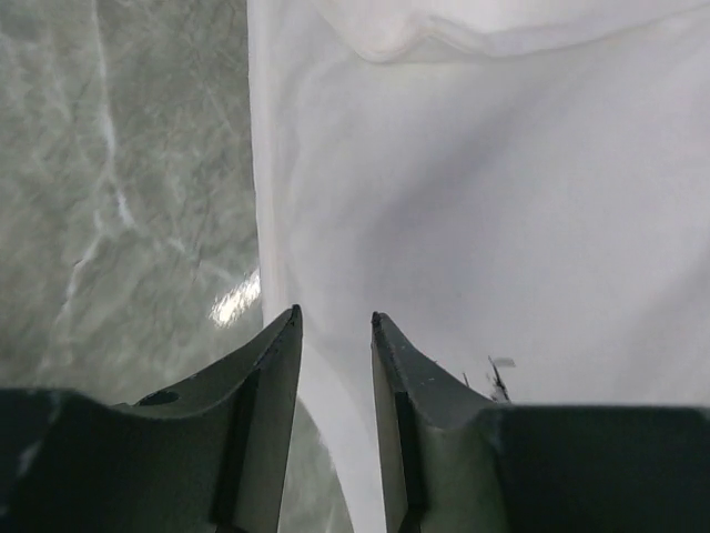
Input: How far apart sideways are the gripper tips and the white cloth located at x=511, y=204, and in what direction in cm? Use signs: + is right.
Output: 8.6
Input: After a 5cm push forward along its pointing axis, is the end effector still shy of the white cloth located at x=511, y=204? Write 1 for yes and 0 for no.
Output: 1
